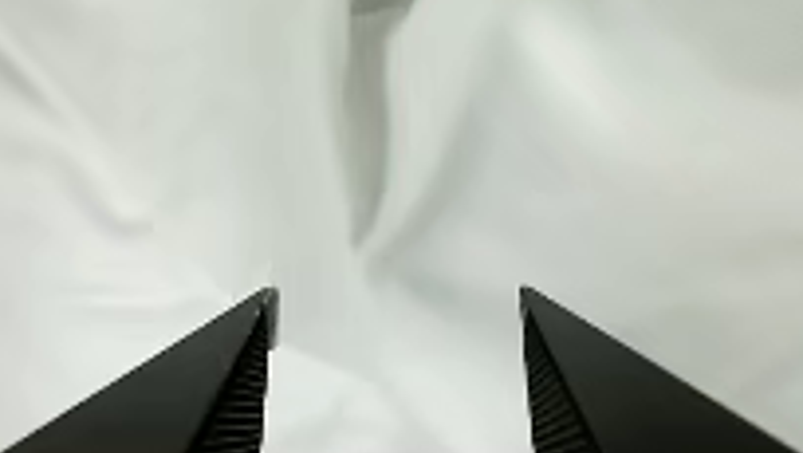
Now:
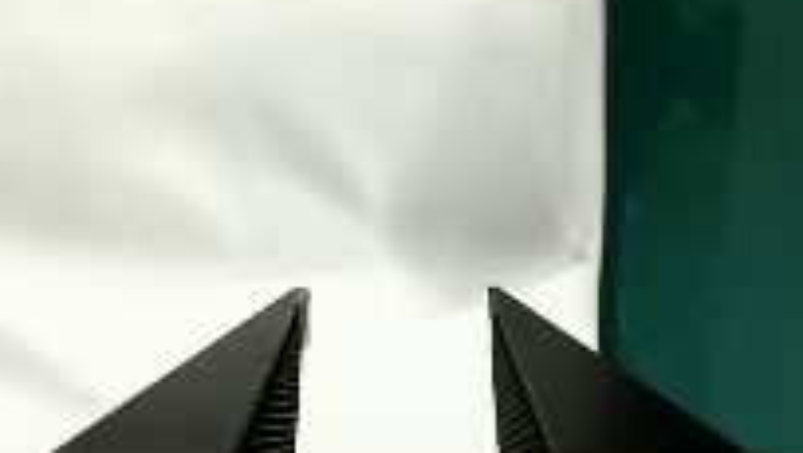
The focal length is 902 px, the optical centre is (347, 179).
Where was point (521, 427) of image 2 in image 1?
on the gripper
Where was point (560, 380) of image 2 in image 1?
on the gripper
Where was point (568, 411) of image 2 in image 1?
on the gripper
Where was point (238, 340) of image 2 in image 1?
on the gripper
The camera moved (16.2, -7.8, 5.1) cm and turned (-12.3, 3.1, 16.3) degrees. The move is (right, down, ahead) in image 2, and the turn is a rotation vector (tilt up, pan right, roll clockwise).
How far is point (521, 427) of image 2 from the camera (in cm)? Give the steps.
Match in image 1: it moves with the camera, so can't triangulate
Depth ~ 15.1 cm
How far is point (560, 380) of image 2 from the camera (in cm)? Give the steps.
Match in image 1: it moves with the camera, so can't triangulate
Depth ~ 13.4 cm
